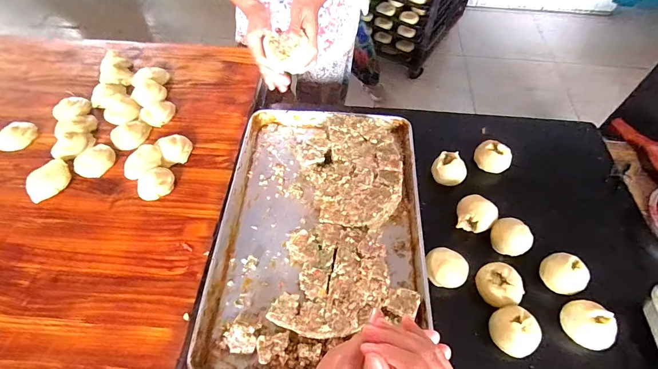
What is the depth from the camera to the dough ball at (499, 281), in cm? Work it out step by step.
Opposite edges: (475, 284), (523, 284)
Physical size across the line of sight ≈ 9.0 cm
Apparent size = 523 − 475 = 48 px
Focal length ≈ 330 px
Distance = focal length × physical size / apparent size = 330 × 9.0 / 48 = 61.9 cm
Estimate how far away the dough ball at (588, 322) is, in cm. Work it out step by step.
Opposite edges: (560, 325), (617, 325)
Physical size across the line of sight ≈ 10.1 cm
Apparent size = 617 − 560 = 57 px
Distance = focal length × physical size / apparent size = 330 × 10.1 / 57 = 58.5 cm
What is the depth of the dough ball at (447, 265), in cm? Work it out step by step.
Opposite edges: (426, 268), (469, 268)
Physical size across the line of sight ≈ 8.2 cm
Apparent size = 469 − 426 = 43 px
Distance = focal length × physical size / apparent size = 330 × 8.2 / 43 = 62.9 cm
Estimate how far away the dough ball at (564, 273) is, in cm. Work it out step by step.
Opposite edges: (538, 273), (590, 273)
Physical size across the line of sight ≈ 10.0 cm
Apparent size = 590 − 538 = 52 px
Distance = focal length × physical size / apparent size = 330 × 10.0 / 52 = 63.5 cm
